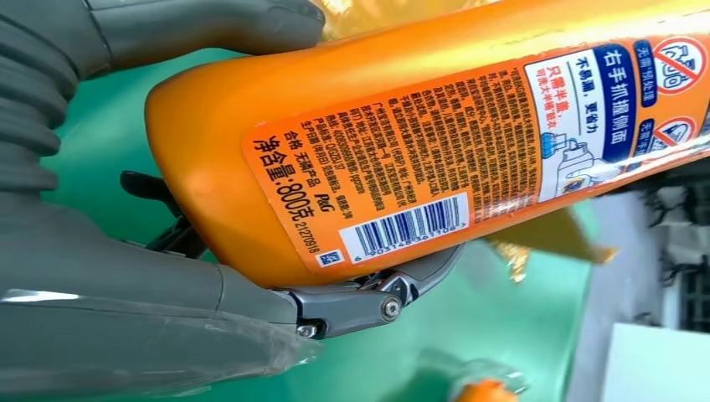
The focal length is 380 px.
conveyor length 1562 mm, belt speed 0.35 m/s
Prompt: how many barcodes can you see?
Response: There is one barcode in view.

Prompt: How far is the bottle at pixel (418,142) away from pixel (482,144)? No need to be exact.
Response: It comes to 19 mm.

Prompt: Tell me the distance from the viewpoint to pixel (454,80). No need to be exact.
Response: About 104 mm.

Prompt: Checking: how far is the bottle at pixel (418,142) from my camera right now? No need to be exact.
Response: Around 109 mm.

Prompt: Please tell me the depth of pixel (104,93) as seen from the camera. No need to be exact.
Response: 237 mm.

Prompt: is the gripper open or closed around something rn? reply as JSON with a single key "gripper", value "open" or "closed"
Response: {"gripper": "closed"}

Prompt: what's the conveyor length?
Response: The conveyor is 1562 mm long.

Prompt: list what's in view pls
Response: I can see grey gripper fingers, an orange bottle with a printed label, a green surface, some shiny gold material and a blurry orange-topped item at the bottom.

